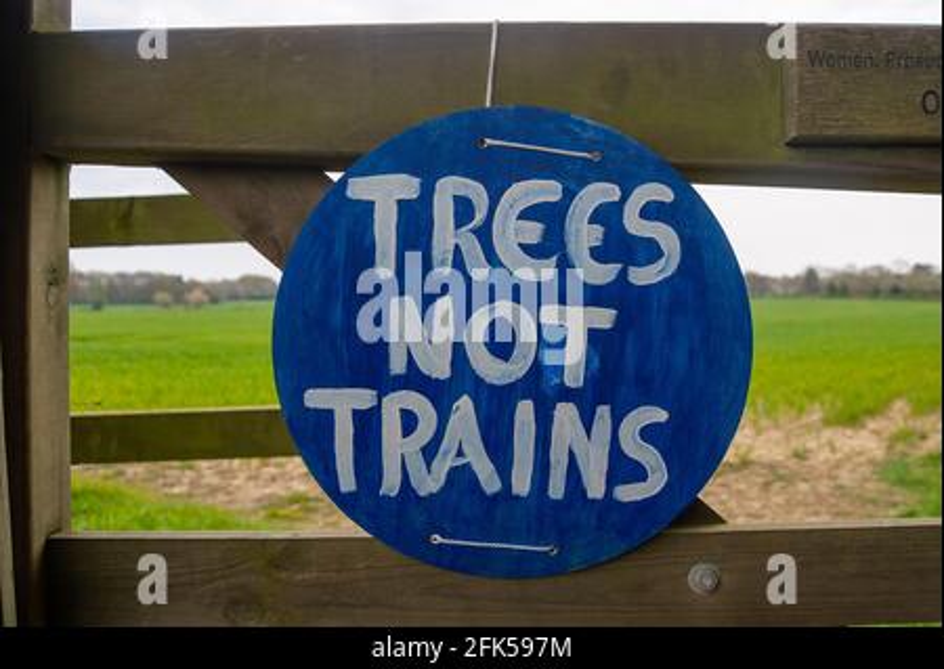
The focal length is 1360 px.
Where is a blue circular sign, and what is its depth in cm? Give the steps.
Pixel: (512, 342)
Edge pixels: (277, 313), (747, 372)
Apparent size = sqrt((747 - 277)^2 + (372 - 313)^2) = 474 px
Real size ≈ 40.0 cm
Distance = focal length * real size / apparent size = 1360 * 40.0 / 474 = 114.8 cm
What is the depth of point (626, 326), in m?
1.146
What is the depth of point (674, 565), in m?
1.179
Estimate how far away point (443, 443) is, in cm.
115.1
